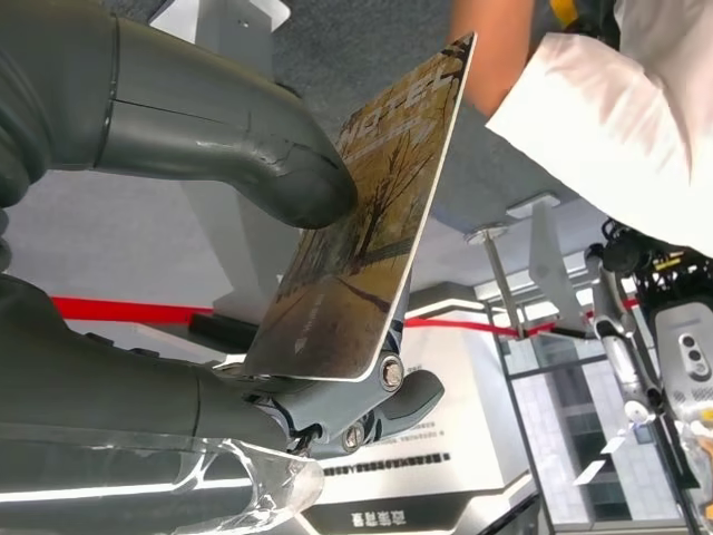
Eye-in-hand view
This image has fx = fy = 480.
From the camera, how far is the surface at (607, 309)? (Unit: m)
1.76 m
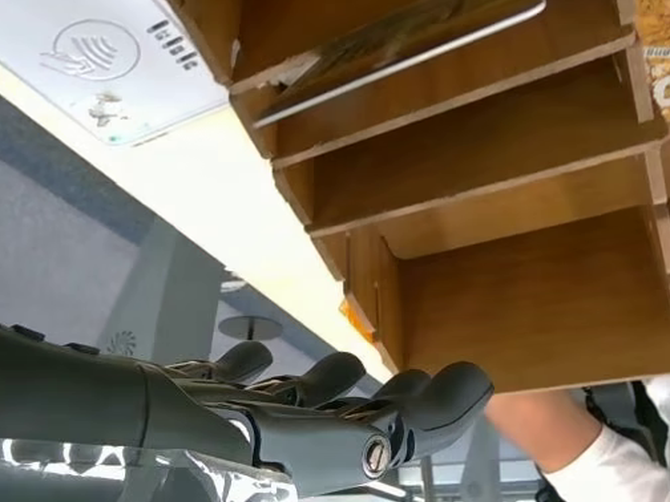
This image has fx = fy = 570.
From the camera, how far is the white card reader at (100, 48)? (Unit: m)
0.21 m
